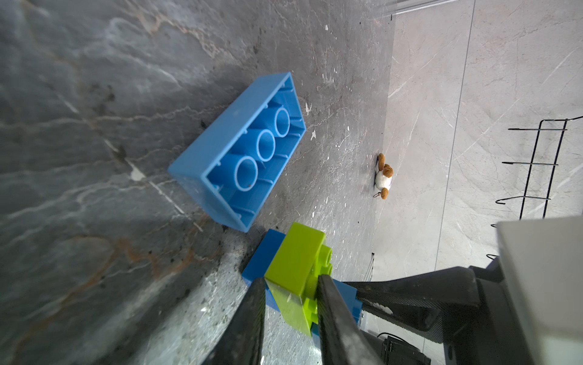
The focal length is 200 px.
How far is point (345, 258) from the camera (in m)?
0.335
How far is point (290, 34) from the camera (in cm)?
13.2
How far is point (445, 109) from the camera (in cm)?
57.4
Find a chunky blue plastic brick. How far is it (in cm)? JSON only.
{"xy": [264, 131], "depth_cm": 8.1}
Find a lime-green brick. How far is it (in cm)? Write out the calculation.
Position in the image: (300, 261)
Edge pixels: (267, 269), (317, 283)
Span in pixels = √((317 - 267)² + (283 - 269)²) = 52 px
Actual span ≈ 2.3 cm
Depth = focal length × actual span / span in pixels = 200 × 2.3 / 52 = 8.8 cm
